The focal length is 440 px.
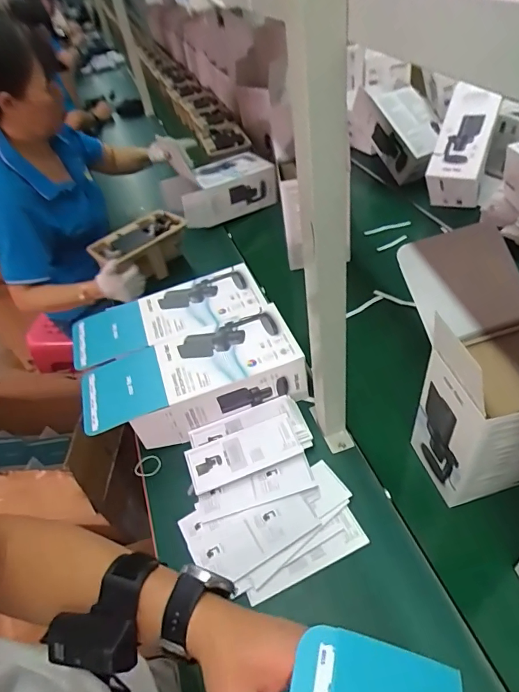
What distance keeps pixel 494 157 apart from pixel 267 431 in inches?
41.09

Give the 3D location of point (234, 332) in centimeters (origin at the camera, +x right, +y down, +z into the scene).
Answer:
(-4.4, -2.4, 78.5)

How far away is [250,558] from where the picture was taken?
0.61 m

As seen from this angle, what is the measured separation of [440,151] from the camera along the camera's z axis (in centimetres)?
107.4

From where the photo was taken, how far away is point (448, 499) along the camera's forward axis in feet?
2.09

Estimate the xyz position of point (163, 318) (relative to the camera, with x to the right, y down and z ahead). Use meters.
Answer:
(-0.187, -0.054, 0.850)

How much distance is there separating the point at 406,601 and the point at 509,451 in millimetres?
234

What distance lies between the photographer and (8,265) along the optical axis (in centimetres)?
120.3

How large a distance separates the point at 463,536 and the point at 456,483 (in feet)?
0.90

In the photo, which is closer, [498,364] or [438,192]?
[498,364]

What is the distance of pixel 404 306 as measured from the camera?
36.77 inches

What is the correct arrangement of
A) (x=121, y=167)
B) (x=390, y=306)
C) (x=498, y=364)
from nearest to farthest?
(x=498, y=364), (x=390, y=306), (x=121, y=167)

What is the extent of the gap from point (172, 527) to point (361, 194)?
4.215 feet

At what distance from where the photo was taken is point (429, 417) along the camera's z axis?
2.035 feet

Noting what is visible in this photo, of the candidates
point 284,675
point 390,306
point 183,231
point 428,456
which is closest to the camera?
point 284,675

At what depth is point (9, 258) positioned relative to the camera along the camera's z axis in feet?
3.91

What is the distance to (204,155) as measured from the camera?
1.50 m

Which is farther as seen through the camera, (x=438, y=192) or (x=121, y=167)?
(x=121, y=167)

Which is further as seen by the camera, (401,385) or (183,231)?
(183,231)

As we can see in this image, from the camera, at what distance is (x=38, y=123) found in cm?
101.4

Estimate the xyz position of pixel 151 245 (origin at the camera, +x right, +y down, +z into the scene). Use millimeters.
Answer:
(-265, -247, 1074)

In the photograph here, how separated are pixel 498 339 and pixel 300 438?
33.0 centimetres

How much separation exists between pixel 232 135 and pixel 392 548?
1436mm
